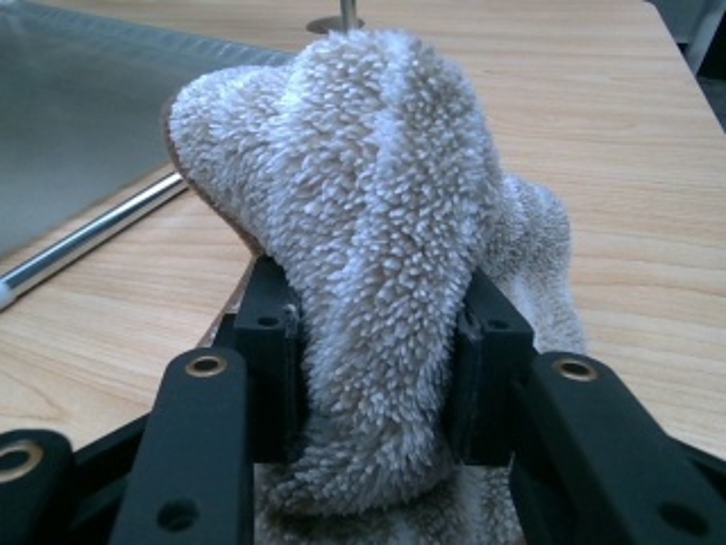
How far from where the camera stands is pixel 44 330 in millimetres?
172

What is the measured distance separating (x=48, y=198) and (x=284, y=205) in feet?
0.697

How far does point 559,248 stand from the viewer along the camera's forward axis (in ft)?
0.415

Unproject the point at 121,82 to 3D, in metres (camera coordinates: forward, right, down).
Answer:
(0.343, -0.176, -0.138)

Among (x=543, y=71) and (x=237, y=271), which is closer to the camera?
(x=237, y=271)

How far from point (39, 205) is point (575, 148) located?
10.57 inches

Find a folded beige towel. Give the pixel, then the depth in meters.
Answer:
(375, 205), 0.079 meters

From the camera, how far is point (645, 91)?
0.988 feet

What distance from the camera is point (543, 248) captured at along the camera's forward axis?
0.123 meters

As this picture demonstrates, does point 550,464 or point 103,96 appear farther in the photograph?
point 103,96

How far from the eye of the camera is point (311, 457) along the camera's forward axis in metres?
0.078

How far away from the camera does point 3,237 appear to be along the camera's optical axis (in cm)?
21.3

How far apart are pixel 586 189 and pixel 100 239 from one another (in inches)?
8.57

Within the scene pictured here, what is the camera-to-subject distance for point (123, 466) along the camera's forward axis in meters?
0.064

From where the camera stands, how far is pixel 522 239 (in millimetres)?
117

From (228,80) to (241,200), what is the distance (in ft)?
0.079

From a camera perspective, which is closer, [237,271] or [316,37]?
[237,271]

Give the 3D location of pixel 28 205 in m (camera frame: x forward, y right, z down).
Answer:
(0.231, -0.167, -0.033)
